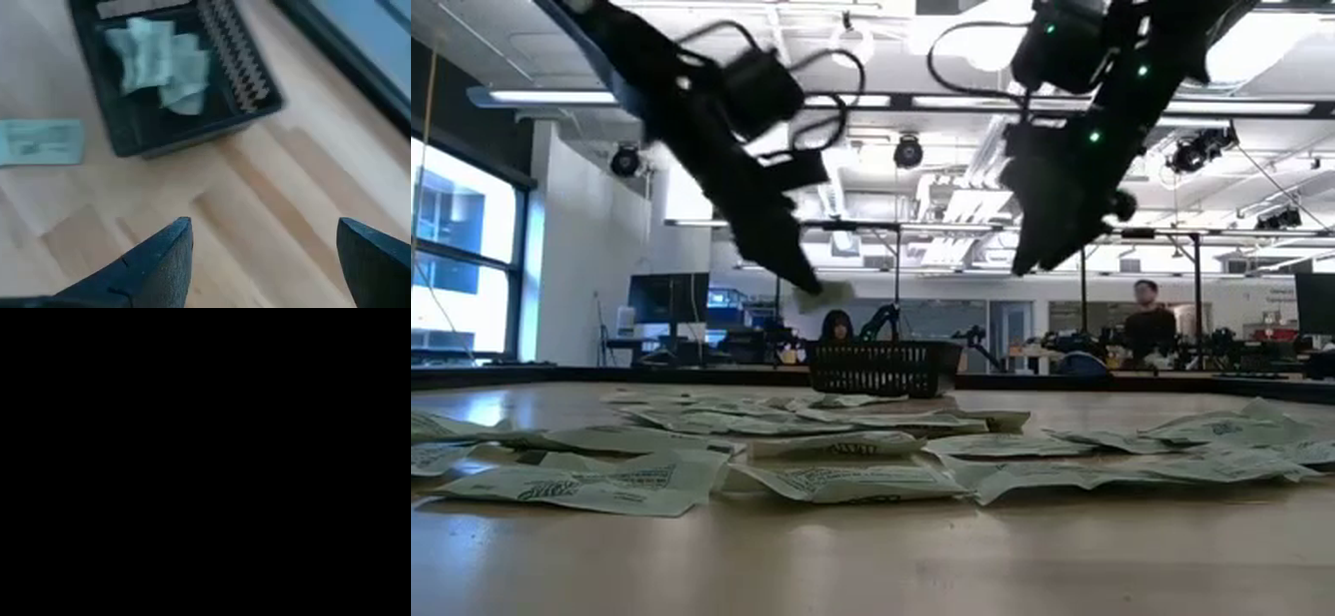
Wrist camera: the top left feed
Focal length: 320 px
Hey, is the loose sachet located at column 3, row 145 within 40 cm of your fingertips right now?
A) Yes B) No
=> A) Yes
